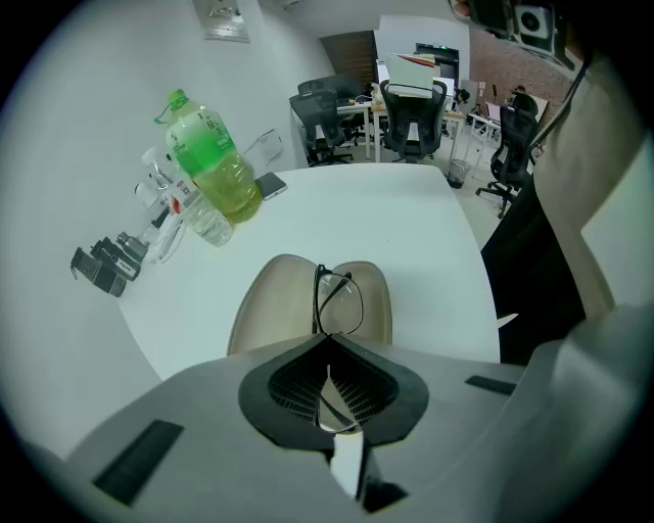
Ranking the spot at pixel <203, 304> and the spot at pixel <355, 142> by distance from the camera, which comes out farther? That would be the spot at pixel <355, 142>.
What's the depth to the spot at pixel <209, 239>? Estimated at 27.0 centimetres.
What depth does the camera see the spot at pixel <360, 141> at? Roughly 237.5 centimetres from the viewpoint.
